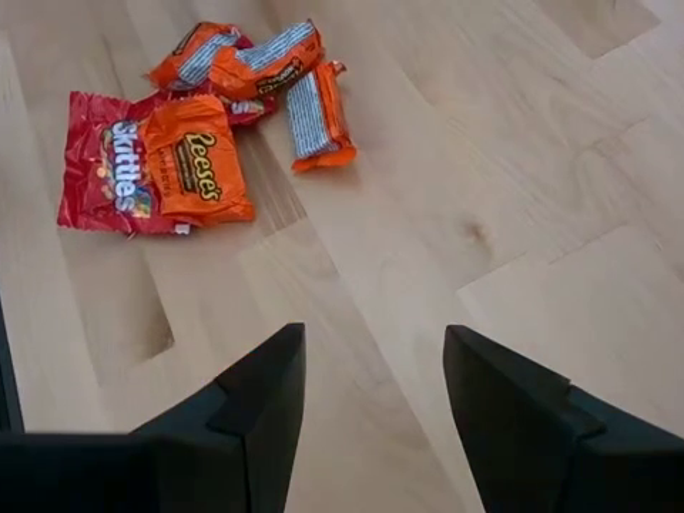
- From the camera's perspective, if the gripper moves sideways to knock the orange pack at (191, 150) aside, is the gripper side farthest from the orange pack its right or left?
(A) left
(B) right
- B
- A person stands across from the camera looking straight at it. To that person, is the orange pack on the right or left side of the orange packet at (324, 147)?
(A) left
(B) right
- B
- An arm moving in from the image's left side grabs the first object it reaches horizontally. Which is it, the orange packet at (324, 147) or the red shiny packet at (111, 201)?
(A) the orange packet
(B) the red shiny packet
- B
